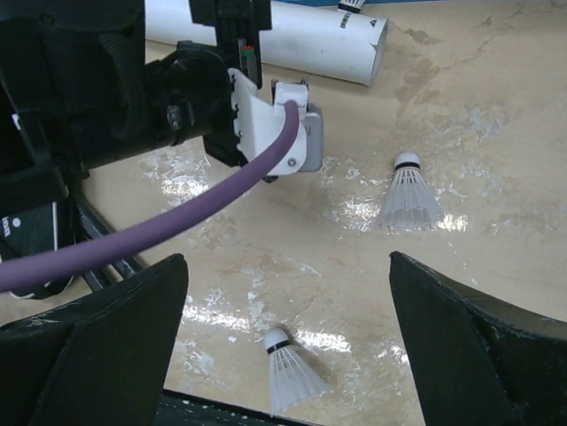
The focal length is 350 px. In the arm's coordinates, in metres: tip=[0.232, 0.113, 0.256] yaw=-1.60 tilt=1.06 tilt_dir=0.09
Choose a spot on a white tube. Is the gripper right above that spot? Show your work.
White tube: at (323, 42)
Going straight down, the gripper lands at: (335, 272)
Offset right in the picture ≈ -0.002 m
Offset up in the picture ≈ 0.230 m
Picture right, in the arm's axes = (cos(yaw), sin(yaw)) = (cos(-1.60), sin(-1.60)) = (-0.029, -1.000)
Picture up, in the arm's axes = (-sin(yaw), cos(yaw)) = (1.000, -0.029)
Move = offset right × picture right + offset up × picture up = -0.002 × (-0.029, -1.000) + 0.230 × (1.000, -0.029) = (0.230, -0.005) m
Goal = tip + move = (0.232, 0.113) + (0.230, -0.005) = (0.462, 0.108) m
Length of the move = √(0.230² + (-0.005)²) = 0.230 m
Lined up (within 0.02 m)? 0.230 ≥ 0.02, so no
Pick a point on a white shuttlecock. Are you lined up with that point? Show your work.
White shuttlecock: at (410, 208)
Going straight down, the gripper lands at: (335, 272)
Offset right in the picture ≈ 0.075 m
Offset up in the picture ≈ 0.058 m
Picture right, in the arm's axes = (cos(yaw), sin(yaw)) = (cos(-1.60), sin(-1.60)) = (-0.029, -1.000)
Picture up, in the arm's axes = (-sin(yaw), cos(yaw)) = (1.000, -0.029)
Move = offset right × picture right + offset up × picture up = 0.075 × (-0.029, -1.000) + 0.058 × (1.000, -0.029) = (0.056, -0.077) m
Goal = tip + move = (0.232, 0.113) + (0.056, -0.077) = (0.288, 0.036) m
Length of the move = √(0.056² + (-0.077)²) = 0.095 m
Lined up (within 0.02 m)? 0.095 ≥ 0.02, so no
